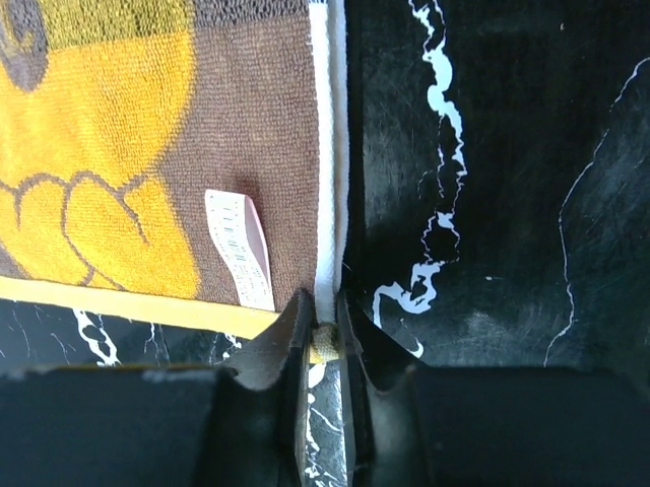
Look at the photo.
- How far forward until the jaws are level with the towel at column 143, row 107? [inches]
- 1.9 in
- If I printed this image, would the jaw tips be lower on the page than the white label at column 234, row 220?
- yes
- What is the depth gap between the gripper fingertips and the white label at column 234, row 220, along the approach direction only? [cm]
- 1.9 cm
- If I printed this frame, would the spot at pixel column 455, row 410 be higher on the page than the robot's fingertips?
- no
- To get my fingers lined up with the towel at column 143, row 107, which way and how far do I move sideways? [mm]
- 64 mm left
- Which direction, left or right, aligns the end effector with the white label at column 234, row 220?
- left
